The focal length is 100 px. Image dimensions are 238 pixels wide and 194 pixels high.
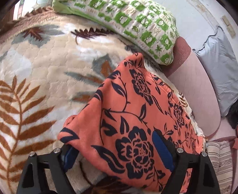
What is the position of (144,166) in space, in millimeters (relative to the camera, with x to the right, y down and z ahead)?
(36, 95, 106)

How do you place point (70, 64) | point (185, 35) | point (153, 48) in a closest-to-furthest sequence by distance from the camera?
point (70, 64) → point (153, 48) → point (185, 35)

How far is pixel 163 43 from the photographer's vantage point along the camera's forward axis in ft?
0.800

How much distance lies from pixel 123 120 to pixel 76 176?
0.331 feet

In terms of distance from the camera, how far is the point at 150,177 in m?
0.102

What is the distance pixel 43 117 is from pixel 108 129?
85 millimetres

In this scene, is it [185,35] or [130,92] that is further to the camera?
[185,35]

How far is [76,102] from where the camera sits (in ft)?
0.421

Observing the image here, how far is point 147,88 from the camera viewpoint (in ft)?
0.681

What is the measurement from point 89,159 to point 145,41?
12.24 inches

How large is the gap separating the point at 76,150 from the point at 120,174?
5.7cm

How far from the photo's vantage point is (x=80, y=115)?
0.089 m

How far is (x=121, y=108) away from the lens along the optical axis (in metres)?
0.134

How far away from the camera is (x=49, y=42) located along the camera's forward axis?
143mm

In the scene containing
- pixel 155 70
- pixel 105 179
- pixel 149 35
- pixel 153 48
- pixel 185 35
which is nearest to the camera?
pixel 105 179

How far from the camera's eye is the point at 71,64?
5.91 inches

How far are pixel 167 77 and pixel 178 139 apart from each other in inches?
12.06

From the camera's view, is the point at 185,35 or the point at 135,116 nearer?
the point at 135,116

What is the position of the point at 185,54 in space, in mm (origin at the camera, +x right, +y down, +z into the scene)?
(323, -212, 353)

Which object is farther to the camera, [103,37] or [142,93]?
[103,37]

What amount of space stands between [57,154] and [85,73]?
0.441ft

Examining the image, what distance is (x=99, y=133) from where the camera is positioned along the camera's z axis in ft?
0.303

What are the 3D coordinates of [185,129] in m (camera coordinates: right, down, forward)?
(0.229, 0.104, 0.255)
